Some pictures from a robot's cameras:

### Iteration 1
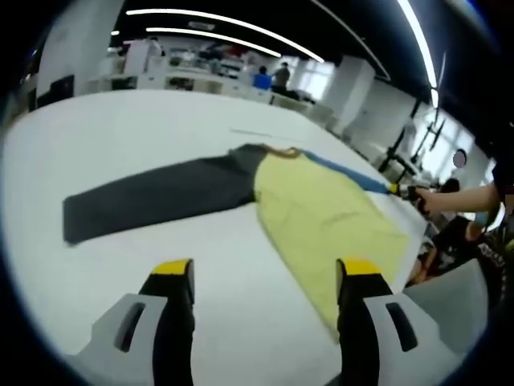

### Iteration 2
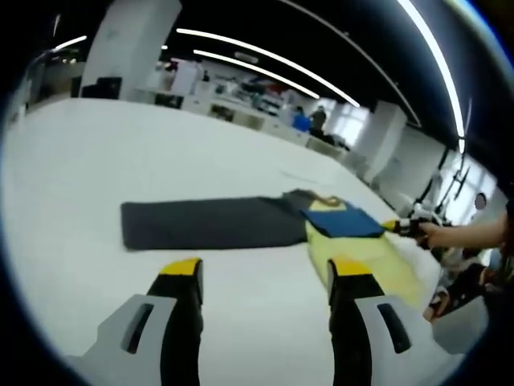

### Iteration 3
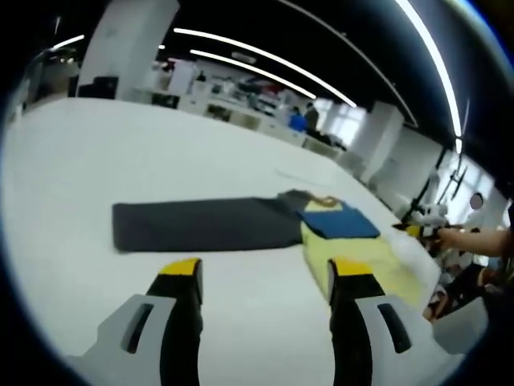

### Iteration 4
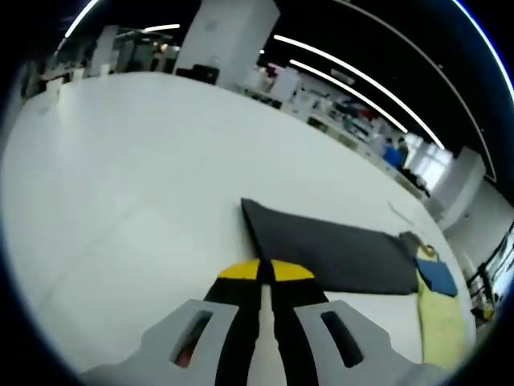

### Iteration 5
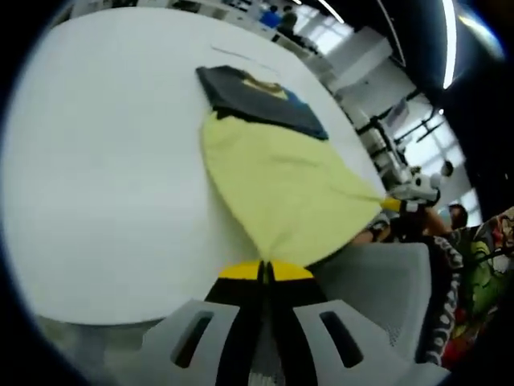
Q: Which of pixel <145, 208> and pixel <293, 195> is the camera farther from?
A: Pixel <293, 195>
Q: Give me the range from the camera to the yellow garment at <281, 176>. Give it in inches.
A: 9.5in
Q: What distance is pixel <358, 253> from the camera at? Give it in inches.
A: 9.9in
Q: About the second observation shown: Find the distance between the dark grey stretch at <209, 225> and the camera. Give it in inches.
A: 9.6in
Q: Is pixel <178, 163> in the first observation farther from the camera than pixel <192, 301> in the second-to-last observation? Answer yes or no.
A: Yes
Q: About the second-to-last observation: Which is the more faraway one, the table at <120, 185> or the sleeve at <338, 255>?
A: The sleeve
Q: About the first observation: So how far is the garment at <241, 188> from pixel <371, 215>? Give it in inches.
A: 12.8in
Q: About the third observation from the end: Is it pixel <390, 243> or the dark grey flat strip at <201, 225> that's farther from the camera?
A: Pixel <390, 243>
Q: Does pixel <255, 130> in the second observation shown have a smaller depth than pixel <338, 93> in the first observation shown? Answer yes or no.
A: Yes
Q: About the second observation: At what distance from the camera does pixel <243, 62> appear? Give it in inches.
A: 185.4in
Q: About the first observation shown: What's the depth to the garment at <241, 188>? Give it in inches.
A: 11.1in
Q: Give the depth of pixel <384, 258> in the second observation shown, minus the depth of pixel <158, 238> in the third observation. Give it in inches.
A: 5.8in
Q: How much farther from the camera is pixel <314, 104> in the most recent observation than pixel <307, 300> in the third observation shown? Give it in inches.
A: 14.3in
